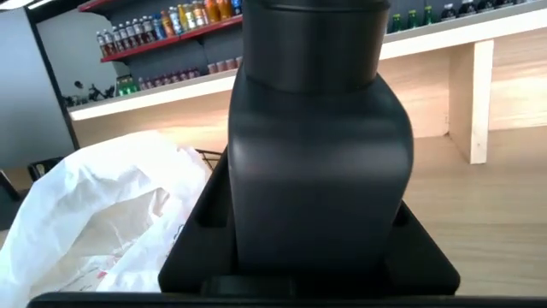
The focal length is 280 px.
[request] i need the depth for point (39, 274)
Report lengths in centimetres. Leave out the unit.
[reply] 35.1
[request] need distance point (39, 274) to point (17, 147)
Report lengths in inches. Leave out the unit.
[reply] 13.5
